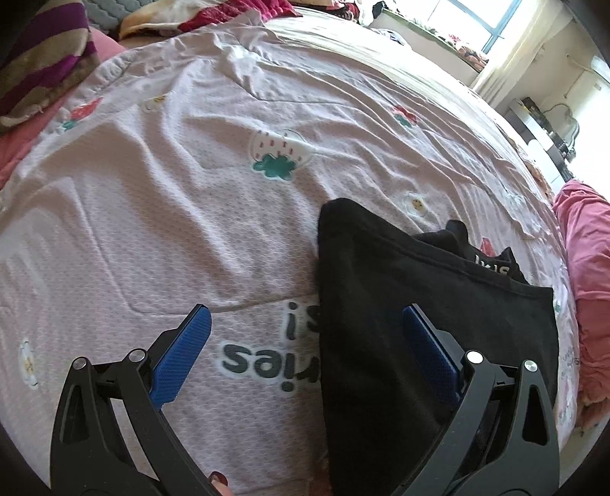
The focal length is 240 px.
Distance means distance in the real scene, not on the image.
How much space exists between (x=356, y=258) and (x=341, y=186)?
77 mm

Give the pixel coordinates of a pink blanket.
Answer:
(587, 267)

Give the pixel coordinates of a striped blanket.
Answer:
(42, 65)

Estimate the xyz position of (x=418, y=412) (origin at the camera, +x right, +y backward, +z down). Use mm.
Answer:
(64, -95, 95)

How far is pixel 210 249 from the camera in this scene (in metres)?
0.142

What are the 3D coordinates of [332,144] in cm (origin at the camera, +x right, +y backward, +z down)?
(2.8, -22.3, -10.0)

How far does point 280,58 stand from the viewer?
31.0cm

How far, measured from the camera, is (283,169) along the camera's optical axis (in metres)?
0.191

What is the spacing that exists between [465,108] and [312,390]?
0.919 m

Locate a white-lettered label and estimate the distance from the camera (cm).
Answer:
(492, 263), 21.2 cm

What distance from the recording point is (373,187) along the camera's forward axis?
0.212 m

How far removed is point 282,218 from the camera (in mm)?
169

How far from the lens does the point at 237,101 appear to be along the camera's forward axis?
0.726ft

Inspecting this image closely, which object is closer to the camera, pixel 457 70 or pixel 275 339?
pixel 275 339

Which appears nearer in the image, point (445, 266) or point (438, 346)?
point (438, 346)

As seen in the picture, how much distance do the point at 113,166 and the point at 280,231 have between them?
0.495 feet

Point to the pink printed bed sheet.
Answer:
(172, 191)

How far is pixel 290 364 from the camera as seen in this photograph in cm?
12.0

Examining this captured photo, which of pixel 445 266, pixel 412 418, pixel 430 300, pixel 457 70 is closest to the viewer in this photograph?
pixel 412 418

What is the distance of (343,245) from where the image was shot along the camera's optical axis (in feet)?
0.479

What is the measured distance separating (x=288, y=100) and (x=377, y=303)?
245 millimetres

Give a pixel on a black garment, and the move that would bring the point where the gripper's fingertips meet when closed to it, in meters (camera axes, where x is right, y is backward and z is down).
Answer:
(400, 275), offset (0.066, -0.021, -0.013)
